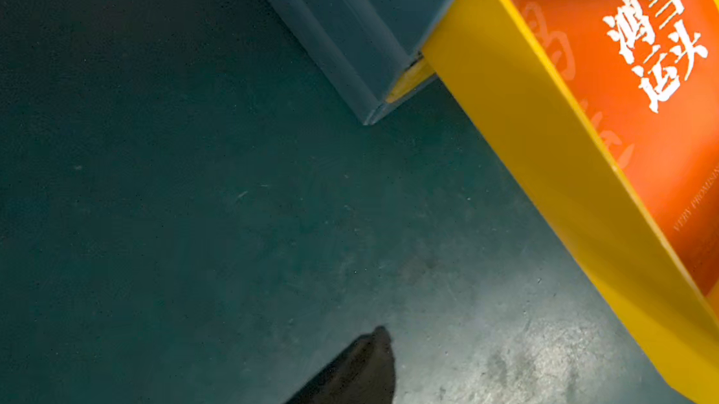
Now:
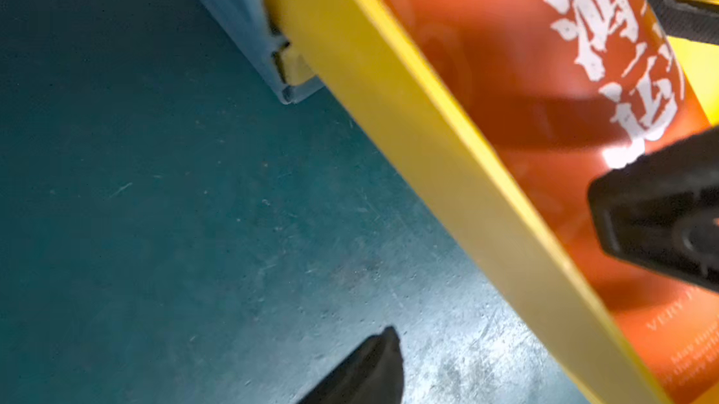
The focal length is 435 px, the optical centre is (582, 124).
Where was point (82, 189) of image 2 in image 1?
[212, 195]
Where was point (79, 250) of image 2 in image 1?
[210, 245]
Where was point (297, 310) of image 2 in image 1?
[371, 300]
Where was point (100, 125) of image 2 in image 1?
[226, 145]
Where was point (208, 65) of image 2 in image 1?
[304, 96]
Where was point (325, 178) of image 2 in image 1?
[393, 188]
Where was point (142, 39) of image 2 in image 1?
[256, 76]
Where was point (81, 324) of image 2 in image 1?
[209, 305]
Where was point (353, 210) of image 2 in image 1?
[415, 215]
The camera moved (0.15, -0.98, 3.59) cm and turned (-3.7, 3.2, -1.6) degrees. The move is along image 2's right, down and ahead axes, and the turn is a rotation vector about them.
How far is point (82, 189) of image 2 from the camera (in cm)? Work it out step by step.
Match in image 1: (212, 195)
Lens distortion: small
With the camera's turn undone = (212, 195) rotated by (3.7, -3.2, 1.6) degrees = (170, 158)
Disparity in x = 170 − 82 = 88 px
Pixels from centre = 170 − 582 = -412 px
Depth = (focal length × move right − pixels from centre × move ahead) ÷ disparity = (435 × 0.15 − (-412) × 3.59) ÷ 88 = (65.25 − (-1479.08)) ÷ 88 = 1544.33 ÷ 88 = 17.5 cm
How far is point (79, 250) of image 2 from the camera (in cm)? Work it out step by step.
Match in image 1: (210, 245)
Lens distortion: small
With the camera's turn undone = (210, 245) rotated by (3.7, -3.2, 1.6) degrees = (169, 210)
Disparity in x = 169 − 79 = 90 px
Pixels from centre = 169 − 582 = -413 px
Depth = (focal length × move right − pixels from centre × move ahead) ÷ disparity = (435 × 0.15 − (-413) × 3.59) ÷ 90 = (65.25 − (-1482.67)) ÷ 90 = 1547.92 ÷ 90 = 17.2 cm
